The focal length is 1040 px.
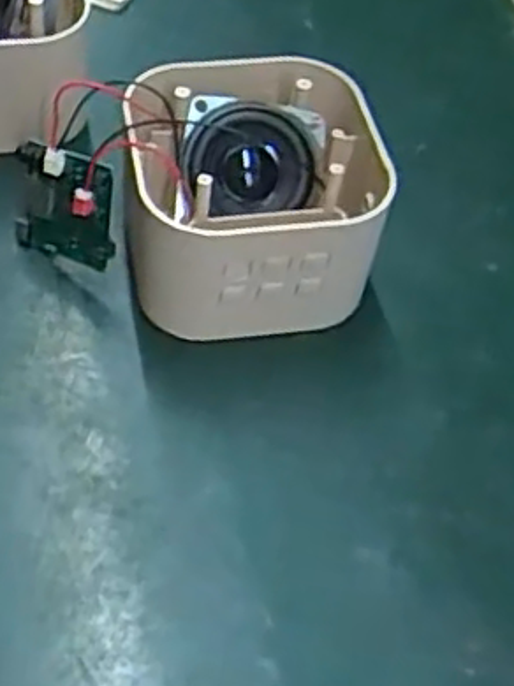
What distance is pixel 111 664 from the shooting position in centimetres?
30.5

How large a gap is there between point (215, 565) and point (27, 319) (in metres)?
0.116

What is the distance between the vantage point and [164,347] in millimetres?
375

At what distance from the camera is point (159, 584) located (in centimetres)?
32.1

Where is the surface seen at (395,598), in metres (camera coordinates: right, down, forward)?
(0.040, 0.076, 0.328)

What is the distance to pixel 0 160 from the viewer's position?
421mm

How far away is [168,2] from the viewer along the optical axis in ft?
1.647

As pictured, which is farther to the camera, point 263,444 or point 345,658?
point 263,444

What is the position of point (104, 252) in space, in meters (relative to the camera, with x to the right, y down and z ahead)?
(-0.055, -0.033, 0.374)

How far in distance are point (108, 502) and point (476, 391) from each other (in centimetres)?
13.3

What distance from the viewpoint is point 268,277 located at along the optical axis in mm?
354

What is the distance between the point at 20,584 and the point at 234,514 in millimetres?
70

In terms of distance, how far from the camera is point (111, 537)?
1.076 feet

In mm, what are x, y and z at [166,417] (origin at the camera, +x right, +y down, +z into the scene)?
(-31, 25, 357)

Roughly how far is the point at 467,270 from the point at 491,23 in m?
0.170

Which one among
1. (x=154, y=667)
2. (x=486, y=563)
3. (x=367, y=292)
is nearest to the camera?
(x=154, y=667)

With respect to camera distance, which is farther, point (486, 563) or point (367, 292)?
point (367, 292)

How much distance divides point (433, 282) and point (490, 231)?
4.0 cm

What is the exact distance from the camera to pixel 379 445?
1.174 ft

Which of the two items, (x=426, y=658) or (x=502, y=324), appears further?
(x=502, y=324)

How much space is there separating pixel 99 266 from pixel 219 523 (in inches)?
4.08

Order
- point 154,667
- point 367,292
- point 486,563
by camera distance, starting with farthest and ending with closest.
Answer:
point 367,292 → point 486,563 → point 154,667

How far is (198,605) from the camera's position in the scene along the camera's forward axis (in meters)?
0.318
